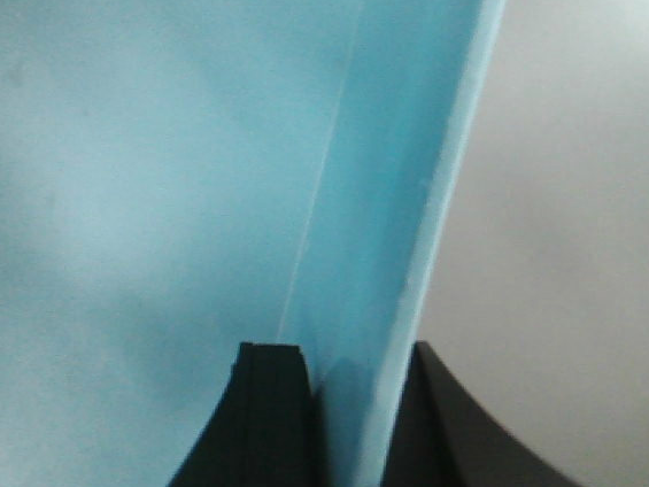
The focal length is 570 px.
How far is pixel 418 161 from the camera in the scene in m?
0.107

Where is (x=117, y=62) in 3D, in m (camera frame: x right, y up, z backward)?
(-0.065, 0.057, -0.179)

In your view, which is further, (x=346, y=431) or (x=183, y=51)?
(x=183, y=51)

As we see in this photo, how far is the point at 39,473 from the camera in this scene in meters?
0.175

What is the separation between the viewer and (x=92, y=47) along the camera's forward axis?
0.582 feet

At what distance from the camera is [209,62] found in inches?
7.21

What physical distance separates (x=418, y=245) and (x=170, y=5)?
0.126m

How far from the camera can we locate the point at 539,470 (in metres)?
0.070

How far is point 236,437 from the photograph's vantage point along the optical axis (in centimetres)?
8.4

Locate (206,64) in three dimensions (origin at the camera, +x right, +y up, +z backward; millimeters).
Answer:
(-38, 58, -183)

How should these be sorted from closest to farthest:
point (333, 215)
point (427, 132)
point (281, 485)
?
point (281, 485)
point (427, 132)
point (333, 215)

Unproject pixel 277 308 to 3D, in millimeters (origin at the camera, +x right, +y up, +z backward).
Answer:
(-15, -21, -186)

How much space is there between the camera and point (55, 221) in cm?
17.6

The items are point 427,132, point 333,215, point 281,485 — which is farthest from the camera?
point 333,215

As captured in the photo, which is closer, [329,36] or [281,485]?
[281,485]

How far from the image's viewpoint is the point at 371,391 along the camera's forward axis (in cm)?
8.6

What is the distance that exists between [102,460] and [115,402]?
1.7cm

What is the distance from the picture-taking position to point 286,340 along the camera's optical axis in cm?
17.1

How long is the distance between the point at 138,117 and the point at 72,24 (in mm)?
33

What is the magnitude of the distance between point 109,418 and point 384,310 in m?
0.120

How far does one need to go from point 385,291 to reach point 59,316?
12.0cm

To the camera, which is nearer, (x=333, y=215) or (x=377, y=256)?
(x=377, y=256)

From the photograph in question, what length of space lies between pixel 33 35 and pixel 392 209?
5.13 inches
